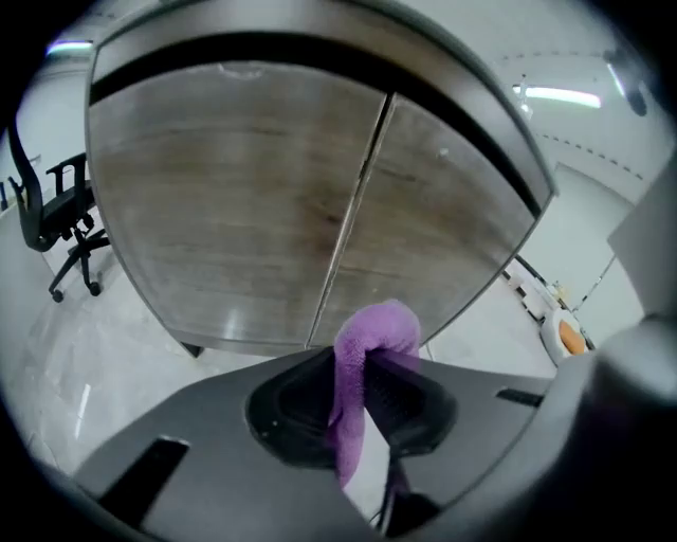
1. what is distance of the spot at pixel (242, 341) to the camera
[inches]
12.7 inches
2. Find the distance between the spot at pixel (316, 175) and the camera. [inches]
5.4 inches
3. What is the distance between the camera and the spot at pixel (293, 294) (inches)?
9.5 inches
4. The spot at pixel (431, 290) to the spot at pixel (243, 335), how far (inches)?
15.7 inches
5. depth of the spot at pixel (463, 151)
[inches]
5.0 inches
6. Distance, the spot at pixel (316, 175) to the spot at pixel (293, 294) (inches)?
6.8 inches
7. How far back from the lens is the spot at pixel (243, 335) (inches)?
12.1 inches
